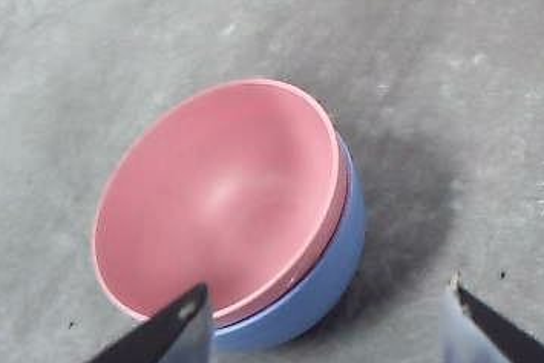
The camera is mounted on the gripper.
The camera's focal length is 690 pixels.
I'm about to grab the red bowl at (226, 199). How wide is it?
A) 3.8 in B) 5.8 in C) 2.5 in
B) 5.8 in
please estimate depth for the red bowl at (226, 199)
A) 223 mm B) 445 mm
B) 445 mm
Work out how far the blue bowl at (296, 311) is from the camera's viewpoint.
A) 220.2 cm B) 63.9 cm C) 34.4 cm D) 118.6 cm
C) 34.4 cm
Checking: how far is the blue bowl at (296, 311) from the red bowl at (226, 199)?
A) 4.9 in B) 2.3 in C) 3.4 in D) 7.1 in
A) 4.9 in
